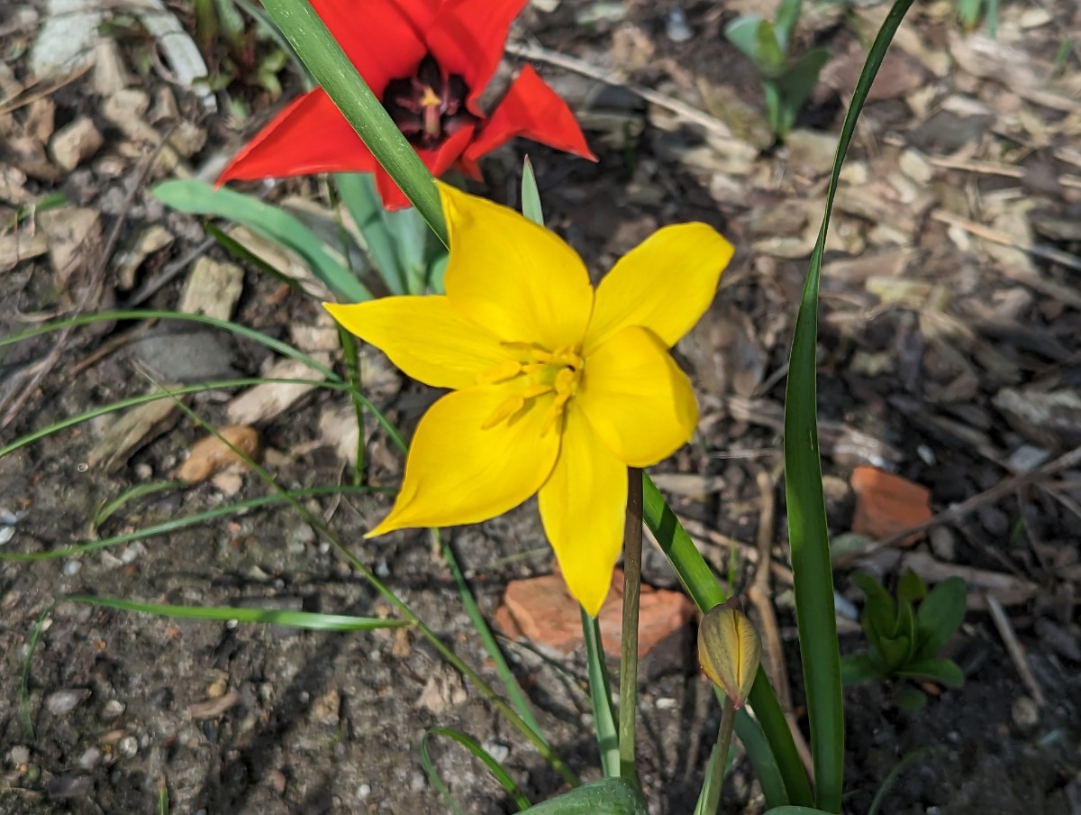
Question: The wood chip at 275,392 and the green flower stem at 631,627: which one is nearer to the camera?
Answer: The green flower stem

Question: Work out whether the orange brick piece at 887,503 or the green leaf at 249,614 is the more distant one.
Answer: The orange brick piece

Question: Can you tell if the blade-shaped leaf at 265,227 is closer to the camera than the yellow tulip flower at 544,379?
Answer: No

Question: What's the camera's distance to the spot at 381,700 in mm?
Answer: 328 mm

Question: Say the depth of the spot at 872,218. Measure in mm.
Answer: 418 mm

